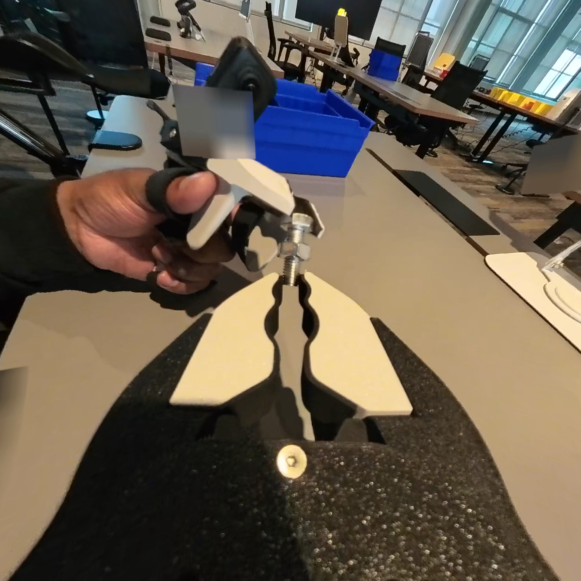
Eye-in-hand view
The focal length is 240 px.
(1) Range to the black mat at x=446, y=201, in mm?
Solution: 525mm.
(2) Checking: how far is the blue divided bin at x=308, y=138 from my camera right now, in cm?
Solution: 40.8cm or so.
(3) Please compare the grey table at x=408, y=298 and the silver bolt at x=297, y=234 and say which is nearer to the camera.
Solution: The silver bolt is nearer.
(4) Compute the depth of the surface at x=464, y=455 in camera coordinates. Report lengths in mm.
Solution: The camera is 53mm from the surface at x=464, y=455.
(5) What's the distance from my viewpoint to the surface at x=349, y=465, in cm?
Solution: That's 4.8cm.
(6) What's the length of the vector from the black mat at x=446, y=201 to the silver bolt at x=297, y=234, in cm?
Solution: approx 54.5cm
